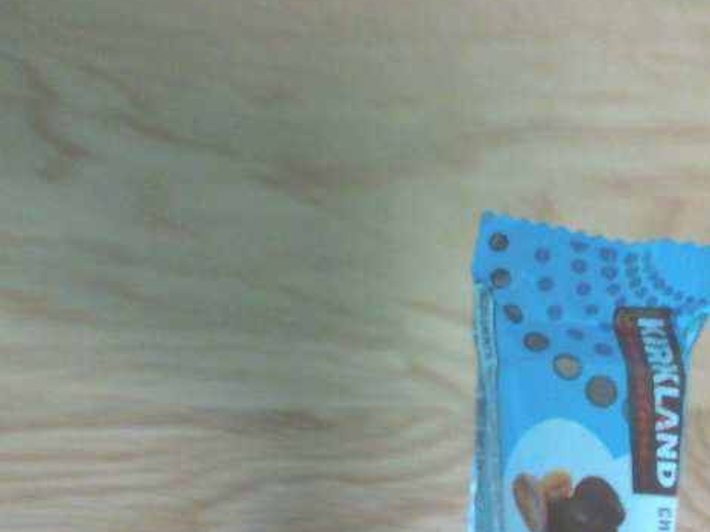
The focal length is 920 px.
[INFO] depth to the spot at pixel [415, 395]: 21.7 centimetres
[INFO] the spot at pixel [57, 417] z distance from camera: 20.7 centimetres
[INFO] the spot at pixel [452, 0] depth value: 23.5 centimetres
